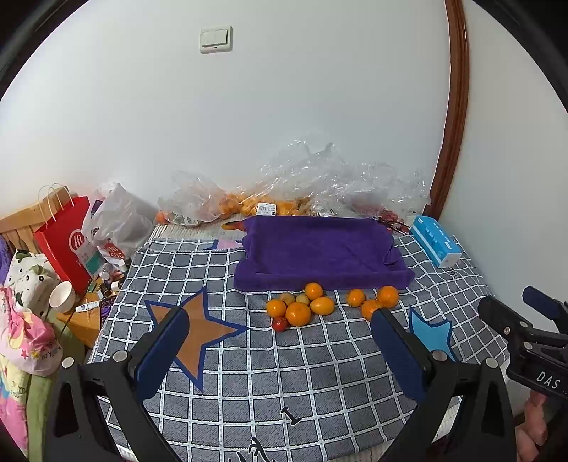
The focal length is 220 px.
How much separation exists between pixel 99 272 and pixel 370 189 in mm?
928

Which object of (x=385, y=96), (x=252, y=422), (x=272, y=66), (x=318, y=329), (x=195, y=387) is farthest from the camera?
(x=385, y=96)

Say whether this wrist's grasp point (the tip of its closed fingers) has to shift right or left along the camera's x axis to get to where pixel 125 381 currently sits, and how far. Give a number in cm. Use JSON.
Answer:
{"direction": "left", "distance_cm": 5.3}

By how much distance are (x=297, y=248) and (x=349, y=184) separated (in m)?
0.22

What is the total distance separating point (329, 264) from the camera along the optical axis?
460 mm

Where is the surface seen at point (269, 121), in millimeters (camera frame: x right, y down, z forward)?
(-29, -347, 531)

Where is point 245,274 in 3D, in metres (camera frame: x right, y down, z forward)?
(-0.062, 0.048, 0.379)

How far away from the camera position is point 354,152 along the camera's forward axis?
60.2 cm

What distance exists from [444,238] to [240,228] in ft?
1.79

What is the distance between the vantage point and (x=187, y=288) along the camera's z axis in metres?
0.39

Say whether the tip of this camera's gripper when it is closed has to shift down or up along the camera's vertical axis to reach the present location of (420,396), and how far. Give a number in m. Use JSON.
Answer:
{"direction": "down", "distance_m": 0.020}

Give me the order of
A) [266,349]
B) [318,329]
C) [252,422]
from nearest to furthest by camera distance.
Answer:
1. [252,422]
2. [266,349]
3. [318,329]

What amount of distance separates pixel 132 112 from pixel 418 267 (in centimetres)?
90.0

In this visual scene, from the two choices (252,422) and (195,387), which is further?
(195,387)

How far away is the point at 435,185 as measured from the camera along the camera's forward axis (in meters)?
0.66

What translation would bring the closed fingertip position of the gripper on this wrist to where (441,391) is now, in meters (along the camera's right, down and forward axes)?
(0.054, 0.014, -0.085)

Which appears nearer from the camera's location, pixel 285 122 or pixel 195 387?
pixel 195 387

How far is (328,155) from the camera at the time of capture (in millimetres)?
588

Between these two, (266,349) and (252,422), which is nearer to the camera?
(252,422)

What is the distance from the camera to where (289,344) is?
1.019 feet

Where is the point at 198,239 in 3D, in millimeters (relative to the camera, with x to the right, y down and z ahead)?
(-200, -19, 505)

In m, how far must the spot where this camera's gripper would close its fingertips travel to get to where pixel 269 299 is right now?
0.26

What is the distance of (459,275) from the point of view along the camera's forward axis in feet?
1.40

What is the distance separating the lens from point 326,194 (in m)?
0.57

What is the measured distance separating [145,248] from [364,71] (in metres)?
0.76

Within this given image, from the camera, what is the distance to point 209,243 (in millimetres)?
496

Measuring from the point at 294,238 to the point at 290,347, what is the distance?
280 mm
